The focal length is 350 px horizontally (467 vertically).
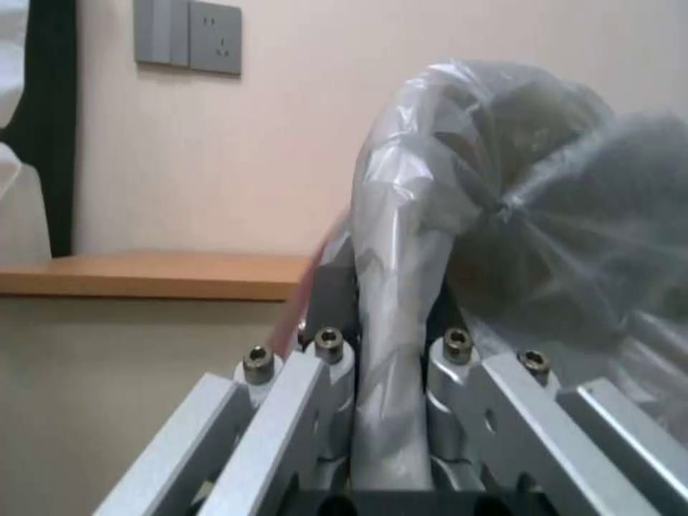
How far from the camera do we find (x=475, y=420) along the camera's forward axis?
0.284 ft

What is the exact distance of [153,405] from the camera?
11.27 inches

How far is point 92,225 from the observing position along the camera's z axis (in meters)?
0.569

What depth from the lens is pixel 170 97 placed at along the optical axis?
23.26 inches

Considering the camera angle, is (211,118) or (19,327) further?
(211,118)

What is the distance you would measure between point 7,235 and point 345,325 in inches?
20.76

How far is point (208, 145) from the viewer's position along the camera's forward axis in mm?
605

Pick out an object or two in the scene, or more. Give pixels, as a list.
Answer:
- garbage bag [401,287]

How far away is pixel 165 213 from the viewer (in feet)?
1.943

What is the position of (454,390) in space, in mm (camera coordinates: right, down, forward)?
(29, 27, 92)

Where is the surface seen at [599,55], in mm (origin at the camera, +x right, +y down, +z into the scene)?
(548, -324, 747)

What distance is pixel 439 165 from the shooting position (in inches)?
4.58

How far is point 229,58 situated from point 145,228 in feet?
0.862

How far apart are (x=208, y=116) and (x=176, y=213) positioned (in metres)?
0.137

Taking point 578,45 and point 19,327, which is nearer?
point 19,327

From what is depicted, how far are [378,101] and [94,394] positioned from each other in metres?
0.558

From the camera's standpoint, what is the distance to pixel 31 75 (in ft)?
1.666

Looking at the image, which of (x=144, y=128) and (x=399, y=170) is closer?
(x=399, y=170)
